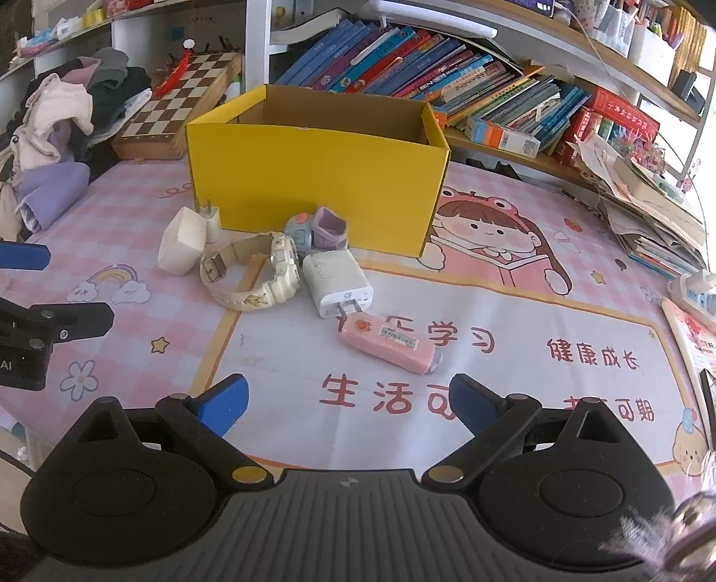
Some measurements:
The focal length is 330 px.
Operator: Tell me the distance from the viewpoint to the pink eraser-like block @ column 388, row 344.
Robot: It's 234 mm away.
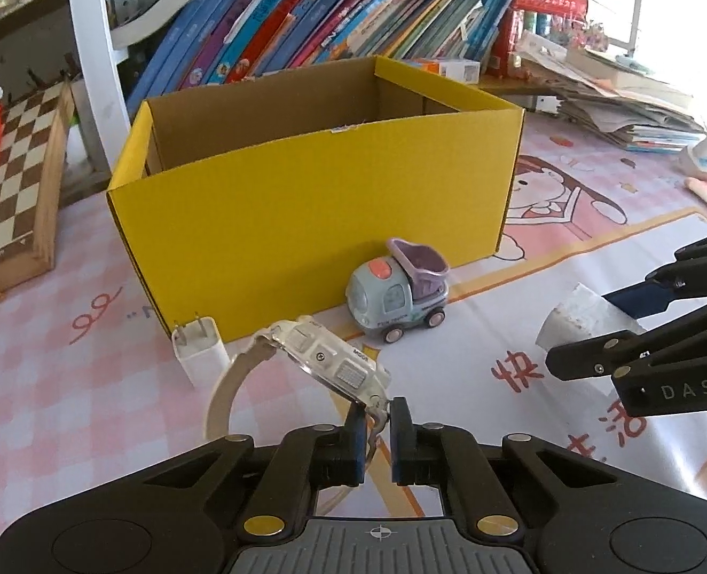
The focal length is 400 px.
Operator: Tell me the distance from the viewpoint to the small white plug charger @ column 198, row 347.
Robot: It's 206 mm away.
